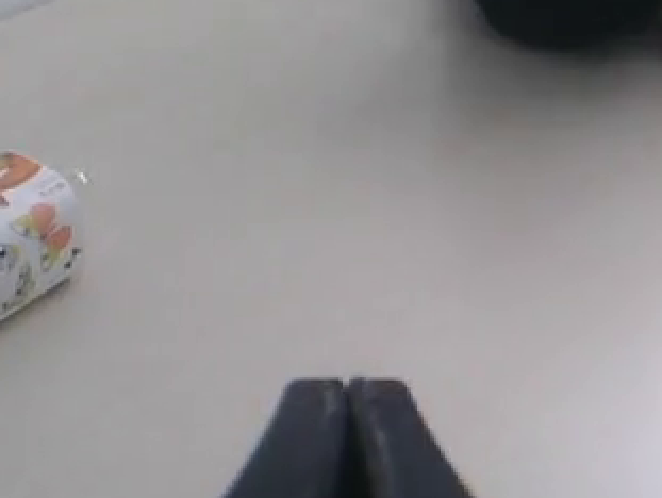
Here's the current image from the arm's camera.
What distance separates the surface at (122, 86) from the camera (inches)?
28.2 in
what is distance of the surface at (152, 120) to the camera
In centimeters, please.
68.5 cm
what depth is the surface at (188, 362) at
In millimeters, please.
515 mm
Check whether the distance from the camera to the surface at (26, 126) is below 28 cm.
nope
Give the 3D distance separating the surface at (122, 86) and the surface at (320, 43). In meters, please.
0.155 m
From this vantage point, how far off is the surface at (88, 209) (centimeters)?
60.7 cm
